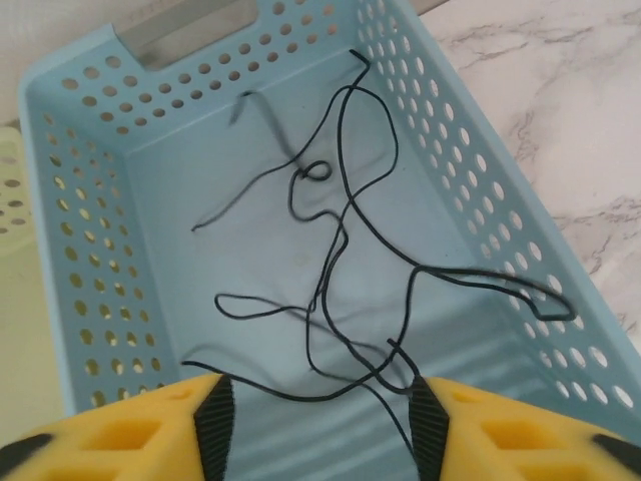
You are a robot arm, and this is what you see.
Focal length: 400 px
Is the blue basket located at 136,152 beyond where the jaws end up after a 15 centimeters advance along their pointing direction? Yes
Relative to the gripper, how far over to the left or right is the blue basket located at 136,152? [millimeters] 135 millimeters left
